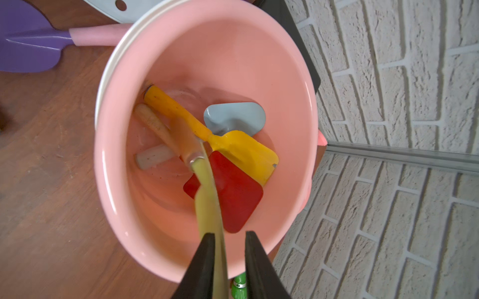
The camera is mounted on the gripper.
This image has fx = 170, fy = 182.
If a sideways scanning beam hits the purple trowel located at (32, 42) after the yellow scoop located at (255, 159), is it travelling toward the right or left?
left
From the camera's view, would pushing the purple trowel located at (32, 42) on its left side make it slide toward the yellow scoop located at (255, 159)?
yes
